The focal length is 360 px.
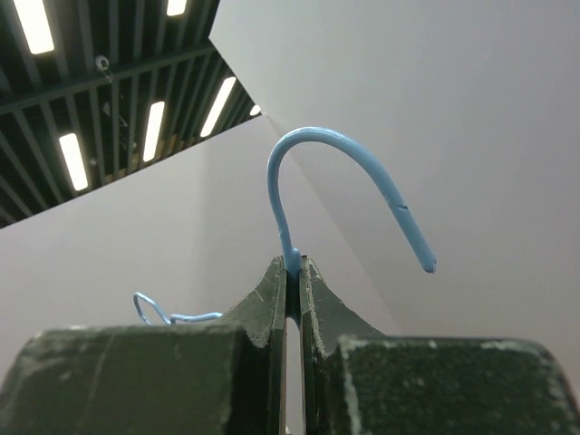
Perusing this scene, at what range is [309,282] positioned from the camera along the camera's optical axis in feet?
0.367

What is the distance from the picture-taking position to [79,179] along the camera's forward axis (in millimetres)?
3407

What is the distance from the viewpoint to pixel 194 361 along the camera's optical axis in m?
0.032

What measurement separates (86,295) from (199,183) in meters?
0.358

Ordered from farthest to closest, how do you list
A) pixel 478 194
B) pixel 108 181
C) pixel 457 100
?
pixel 108 181, pixel 478 194, pixel 457 100

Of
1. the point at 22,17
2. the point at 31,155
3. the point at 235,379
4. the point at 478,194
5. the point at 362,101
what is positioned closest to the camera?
the point at 235,379

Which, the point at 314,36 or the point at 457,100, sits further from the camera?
the point at 314,36

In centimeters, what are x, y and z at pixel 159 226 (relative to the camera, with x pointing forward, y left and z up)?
(84.1, 32.4, -0.7)

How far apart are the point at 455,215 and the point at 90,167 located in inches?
138.32

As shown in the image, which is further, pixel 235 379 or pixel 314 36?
pixel 314 36

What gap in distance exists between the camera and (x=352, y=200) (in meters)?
0.930

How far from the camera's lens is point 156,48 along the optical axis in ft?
8.135

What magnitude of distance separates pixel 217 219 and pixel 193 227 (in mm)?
63

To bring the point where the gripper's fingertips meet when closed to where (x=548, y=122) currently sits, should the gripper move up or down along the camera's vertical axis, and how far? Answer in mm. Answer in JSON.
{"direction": "up", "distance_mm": 166}

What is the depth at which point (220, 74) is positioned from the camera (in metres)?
3.337

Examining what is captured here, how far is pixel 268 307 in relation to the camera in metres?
0.091

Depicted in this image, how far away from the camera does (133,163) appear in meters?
3.836

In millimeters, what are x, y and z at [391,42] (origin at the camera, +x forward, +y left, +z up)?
(644, -171, 329)

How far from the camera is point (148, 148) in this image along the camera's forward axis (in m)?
3.702

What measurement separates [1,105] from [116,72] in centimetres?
68.8

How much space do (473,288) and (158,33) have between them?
2507 mm

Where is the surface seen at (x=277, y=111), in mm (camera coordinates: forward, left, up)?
(982, 54, 306)

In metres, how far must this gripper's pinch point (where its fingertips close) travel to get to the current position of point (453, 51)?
0.576

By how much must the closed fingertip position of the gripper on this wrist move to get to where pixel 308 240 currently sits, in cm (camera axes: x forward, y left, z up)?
(83.8, -3.3, -3.1)

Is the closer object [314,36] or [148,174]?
[314,36]

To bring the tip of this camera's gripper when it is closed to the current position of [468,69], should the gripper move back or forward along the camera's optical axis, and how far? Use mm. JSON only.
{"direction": "forward", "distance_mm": 420}
